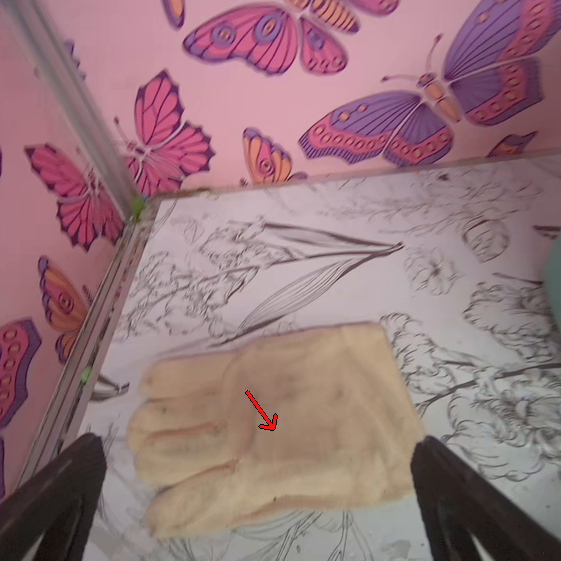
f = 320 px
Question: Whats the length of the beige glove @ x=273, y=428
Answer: 0.240 m

